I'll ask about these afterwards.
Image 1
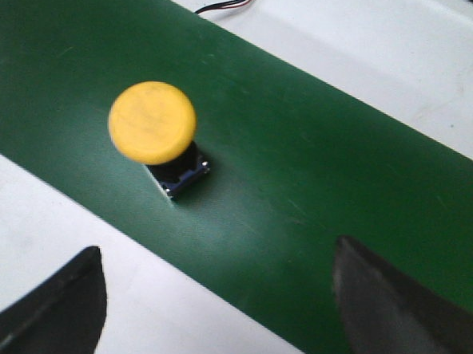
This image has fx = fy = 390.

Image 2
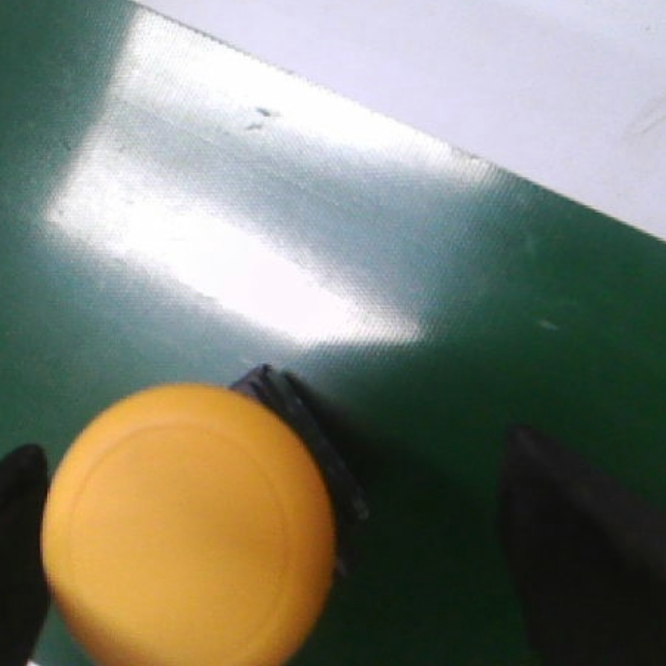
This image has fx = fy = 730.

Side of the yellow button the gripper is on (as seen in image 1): right
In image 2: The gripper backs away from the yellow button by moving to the right.
